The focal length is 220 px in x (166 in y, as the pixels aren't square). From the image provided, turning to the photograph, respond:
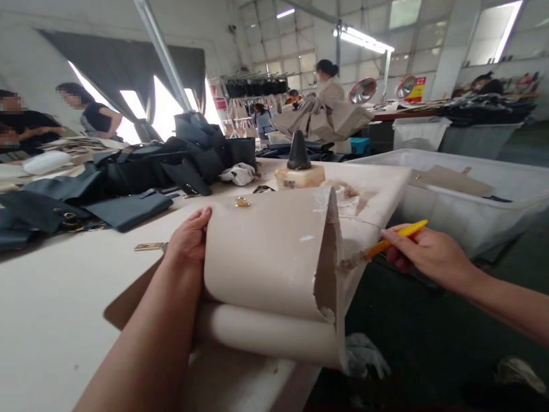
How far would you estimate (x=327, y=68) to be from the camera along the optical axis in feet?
6.618

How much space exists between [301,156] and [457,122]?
9.699 feet

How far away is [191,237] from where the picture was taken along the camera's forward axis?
1.012 feet

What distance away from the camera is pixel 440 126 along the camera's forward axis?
2.217 metres

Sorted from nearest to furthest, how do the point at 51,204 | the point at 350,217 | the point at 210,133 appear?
the point at 350,217
the point at 51,204
the point at 210,133

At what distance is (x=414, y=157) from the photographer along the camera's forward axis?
126.9cm

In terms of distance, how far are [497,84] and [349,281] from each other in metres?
9.265

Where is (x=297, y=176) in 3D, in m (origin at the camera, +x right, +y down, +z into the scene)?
(0.063, -0.109, 0.582)

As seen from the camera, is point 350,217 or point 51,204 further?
point 51,204

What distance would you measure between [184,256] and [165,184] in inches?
27.94

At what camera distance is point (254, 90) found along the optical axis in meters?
5.985

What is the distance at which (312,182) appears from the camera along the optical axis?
0.598m

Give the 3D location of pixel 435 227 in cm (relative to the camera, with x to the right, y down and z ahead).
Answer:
(63.4, 11.1, 84.0)

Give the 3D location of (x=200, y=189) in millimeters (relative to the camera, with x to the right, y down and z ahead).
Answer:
(-253, -77, 748)

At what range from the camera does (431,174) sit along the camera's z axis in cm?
112.1

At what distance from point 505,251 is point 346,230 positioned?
3.959 feet

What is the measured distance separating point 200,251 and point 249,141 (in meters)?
0.779

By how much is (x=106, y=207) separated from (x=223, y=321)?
639 mm

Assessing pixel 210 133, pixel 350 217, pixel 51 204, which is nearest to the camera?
pixel 350 217

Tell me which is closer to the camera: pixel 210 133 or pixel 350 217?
pixel 350 217

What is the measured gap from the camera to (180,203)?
0.735 meters

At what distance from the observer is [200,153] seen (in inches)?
31.19
